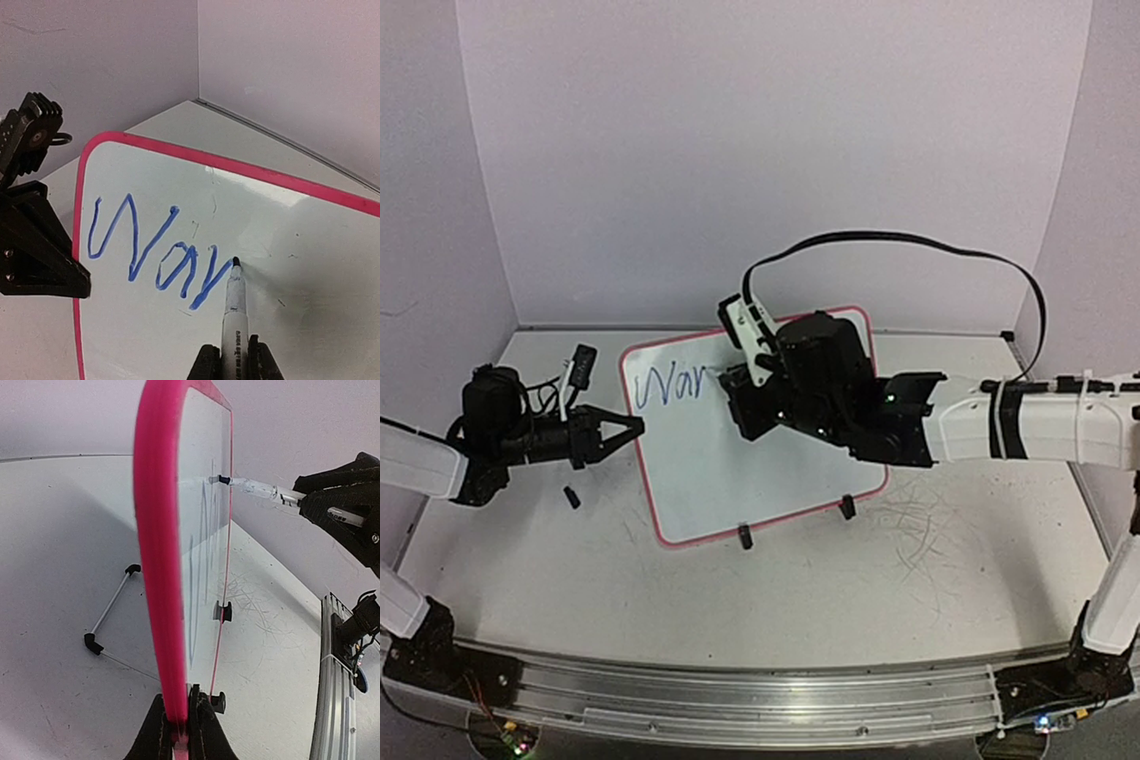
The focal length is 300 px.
Along the line the hand is pointing, how far ahead of the fingertips does the marker at x=234, y=306 lie? Reply in plain English.
=> I'd say 2.3 cm.
State the up/down offset of the marker at x=234, y=306 from the gripper's pointing line in the end effector's frame. Reply in plain English.
=> Moving 0.2 cm up aligns it.
